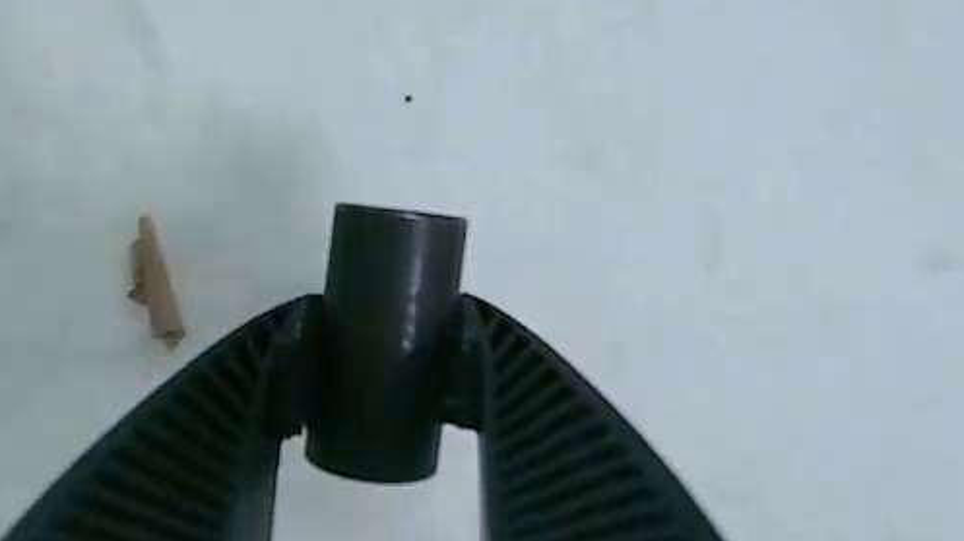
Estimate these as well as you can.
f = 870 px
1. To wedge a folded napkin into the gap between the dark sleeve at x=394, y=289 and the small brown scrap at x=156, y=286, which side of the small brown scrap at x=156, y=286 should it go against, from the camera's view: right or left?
right
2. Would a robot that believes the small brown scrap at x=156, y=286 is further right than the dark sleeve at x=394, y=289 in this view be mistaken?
yes
